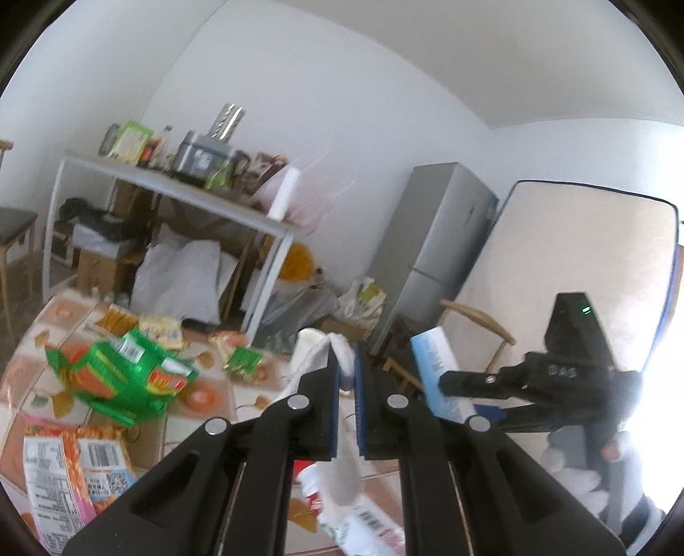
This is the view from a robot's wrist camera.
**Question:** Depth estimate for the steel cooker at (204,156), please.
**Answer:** The distance between the lens and the steel cooker at (204,156) is 81.2 centimetres.

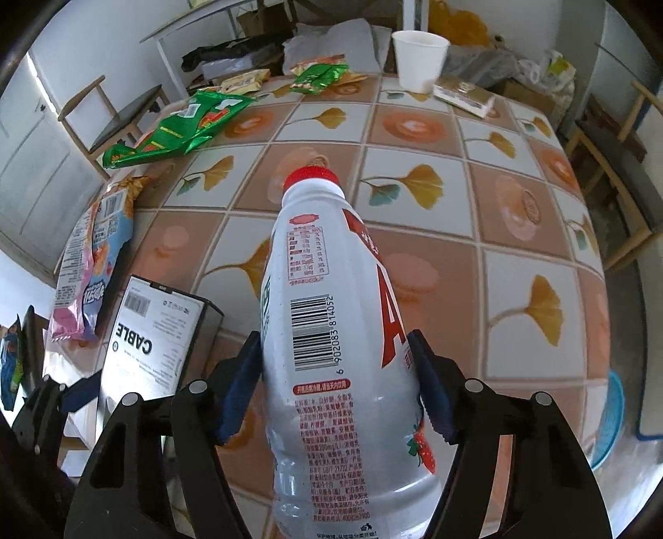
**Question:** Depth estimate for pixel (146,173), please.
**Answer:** The distance between the lens and pixel (146,173) is 27.6 centimetres.

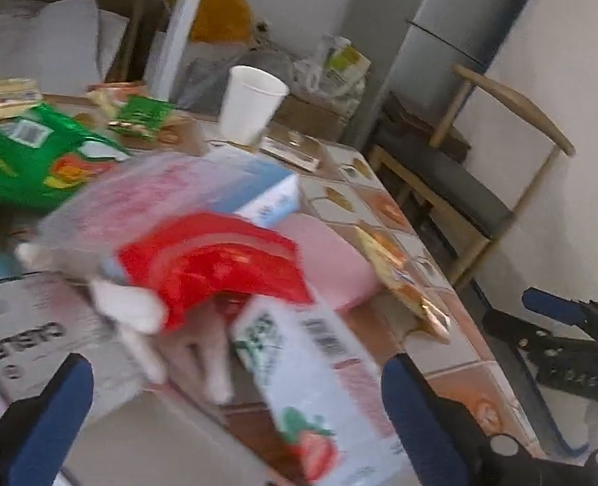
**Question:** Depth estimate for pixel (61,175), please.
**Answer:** The distance between the lens and pixel (61,175) is 29.4 centimetres.

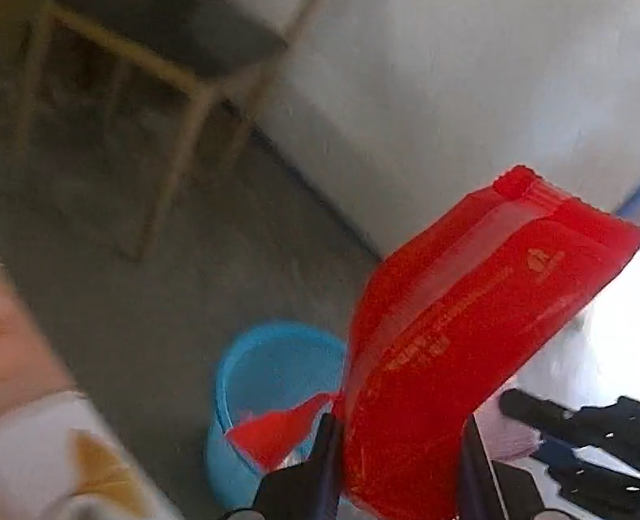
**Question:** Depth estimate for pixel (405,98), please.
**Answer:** The distance between the lens and pixel (405,98) is 113.9 centimetres.

